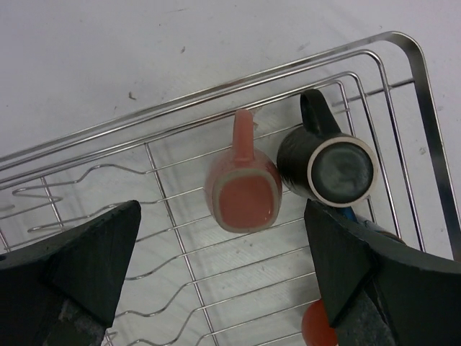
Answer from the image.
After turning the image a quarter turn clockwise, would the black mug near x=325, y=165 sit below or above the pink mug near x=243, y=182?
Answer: Below
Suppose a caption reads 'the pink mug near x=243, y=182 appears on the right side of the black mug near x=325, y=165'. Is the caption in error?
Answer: Yes
